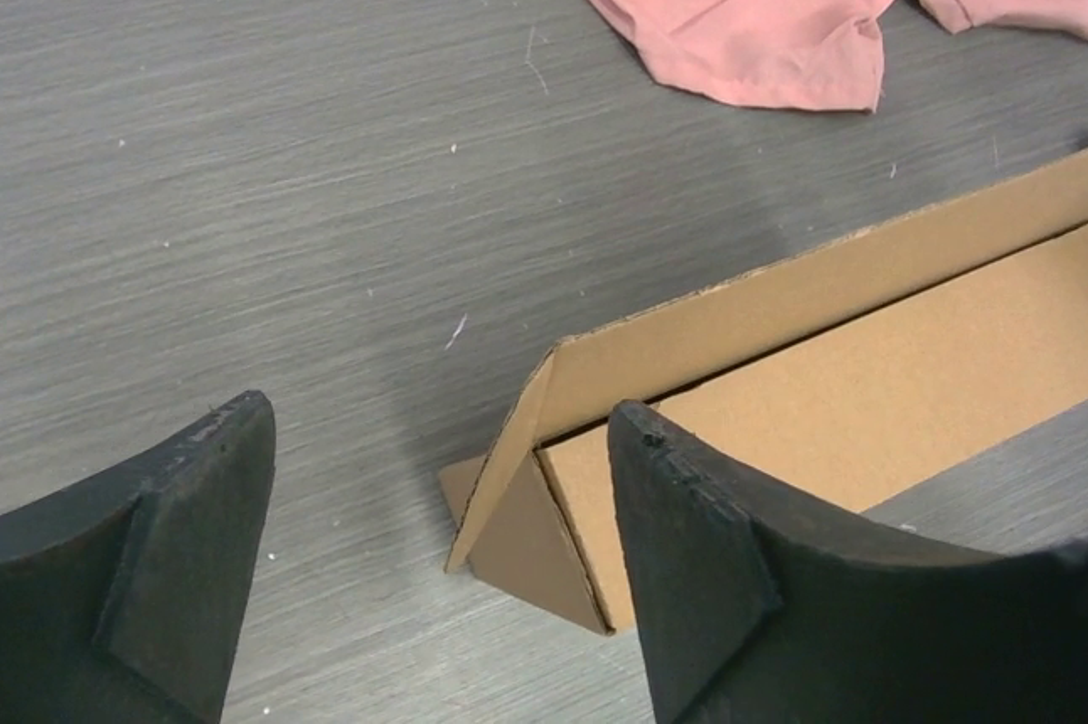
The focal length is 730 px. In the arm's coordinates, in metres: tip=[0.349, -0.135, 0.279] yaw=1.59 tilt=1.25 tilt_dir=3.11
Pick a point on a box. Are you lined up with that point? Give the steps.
Box: pixel (859, 362)
Where the gripper would land if lowered straight down: (375, 532)
Error right in the image ~ 0.156 m
Error up in the image ~ 0.040 m
Image right, in the arm's axes = (cos(yaw), sin(yaw)) = (cos(1.59), sin(1.59)) = (-0.019, 1.000)
Image up, in the arm's axes = (-sin(yaw), cos(yaw)) = (-1.000, -0.019)
Move = error right * image right + error up * image up = 0.156 * (-0.019, 1.000) + 0.040 * (-1.000, -0.019) = (-0.043, 0.155) m
Goal = tip + move = (0.349, -0.135) + (-0.043, 0.155) = (0.306, 0.020) m
Length of the move = sqrt((-0.043)**2 + 0.155**2) = 0.161 m
Lined up (within 0.02 m)? 0.161 >= 0.02, so no
